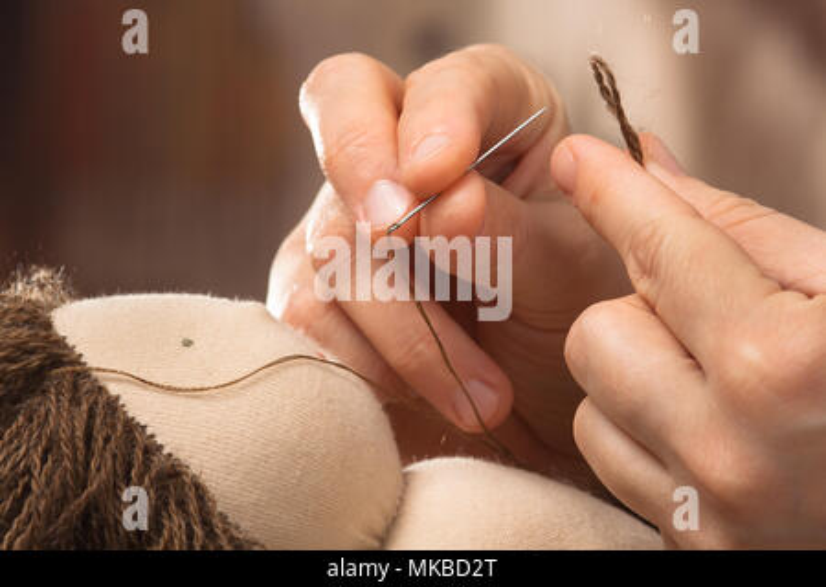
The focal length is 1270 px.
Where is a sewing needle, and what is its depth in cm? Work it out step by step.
Position in the image: (468, 169)
Edges: (388, 233), (546, 107)
Size in the image = √((546 − 388)² + (233 − 107)²) = 202 px
Real size ≈ 3.9 cm
Depth = focal length × real size / size in the image = 1270 × 3.9 / 202 = 24.5 cm
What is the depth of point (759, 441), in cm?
19.9
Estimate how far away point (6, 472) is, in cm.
20.4
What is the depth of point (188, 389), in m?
0.22
